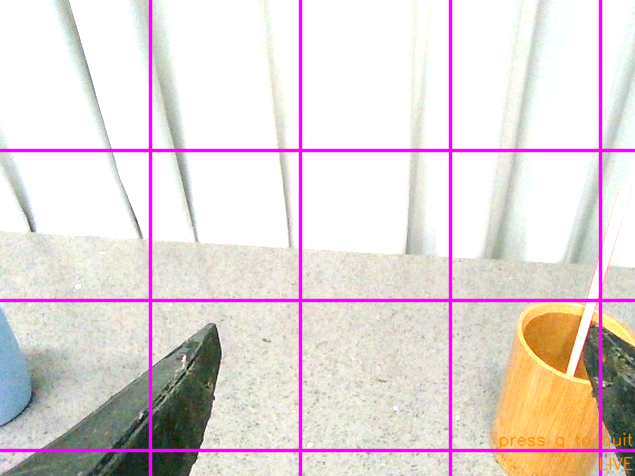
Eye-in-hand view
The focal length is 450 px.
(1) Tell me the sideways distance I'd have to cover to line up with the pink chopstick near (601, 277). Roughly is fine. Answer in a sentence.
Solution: In the left-right direction, the pink chopstick near (601, 277) is displaced from the claw by 0.17 m to the right.
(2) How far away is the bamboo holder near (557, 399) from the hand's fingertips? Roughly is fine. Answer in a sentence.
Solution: From the fingertips, the distance to the bamboo holder near (557, 399) comes to 0.24 m.
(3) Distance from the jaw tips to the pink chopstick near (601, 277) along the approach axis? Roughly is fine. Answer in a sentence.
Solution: The pink chopstick near (601, 277) lies ahead of the gripper tips, along the gripper axis, by 0.19 m.
